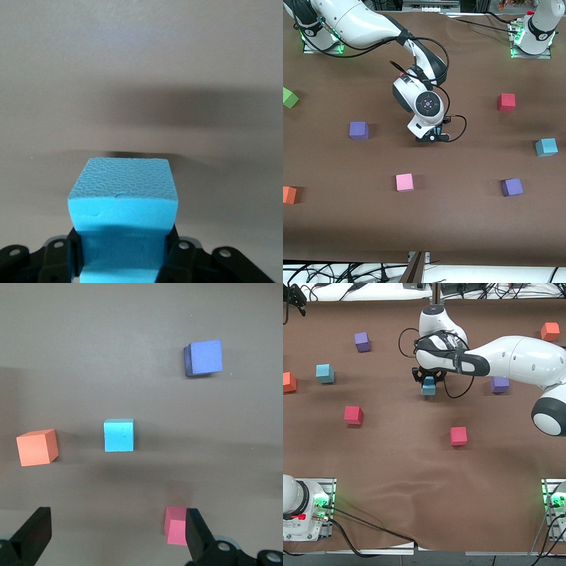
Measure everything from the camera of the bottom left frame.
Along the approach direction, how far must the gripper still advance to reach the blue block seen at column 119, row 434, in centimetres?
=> 30 centimetres
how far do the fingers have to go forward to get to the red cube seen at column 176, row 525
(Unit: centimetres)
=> 31 centimetres
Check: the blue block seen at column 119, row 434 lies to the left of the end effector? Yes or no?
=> yes
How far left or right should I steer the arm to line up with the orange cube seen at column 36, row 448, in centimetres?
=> left: 19 centimetres
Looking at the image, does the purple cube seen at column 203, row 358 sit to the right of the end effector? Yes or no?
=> yes
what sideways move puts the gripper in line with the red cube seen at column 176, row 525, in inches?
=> right: 4 inches
